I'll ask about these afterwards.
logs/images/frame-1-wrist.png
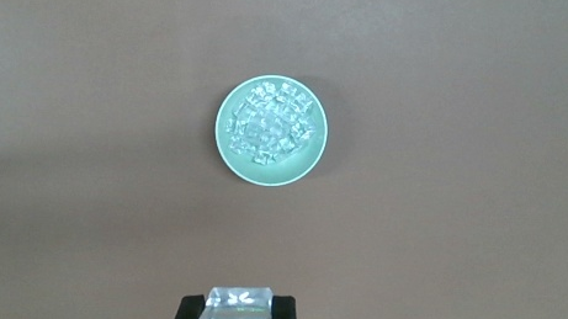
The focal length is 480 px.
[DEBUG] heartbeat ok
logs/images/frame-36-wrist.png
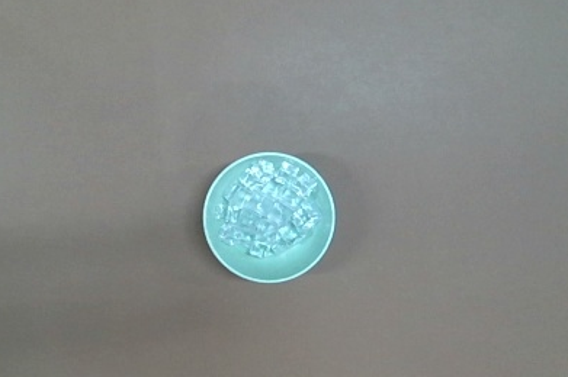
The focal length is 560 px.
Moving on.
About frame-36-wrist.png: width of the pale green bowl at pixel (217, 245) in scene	13.8 cm
